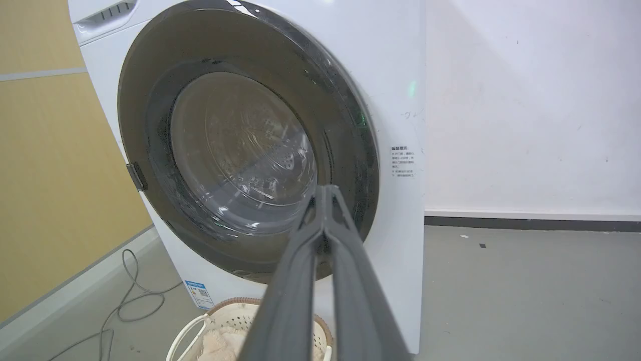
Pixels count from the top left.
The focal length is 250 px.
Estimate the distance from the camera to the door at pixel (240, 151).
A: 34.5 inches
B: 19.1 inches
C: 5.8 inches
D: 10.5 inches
B: 19.1 inches
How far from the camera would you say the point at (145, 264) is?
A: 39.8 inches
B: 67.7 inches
A: 39.8 inches
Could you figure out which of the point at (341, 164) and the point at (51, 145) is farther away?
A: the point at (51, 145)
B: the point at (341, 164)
A: the point at (51, 145)
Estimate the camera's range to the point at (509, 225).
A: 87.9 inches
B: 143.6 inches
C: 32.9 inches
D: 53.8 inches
C: 32.9 inches
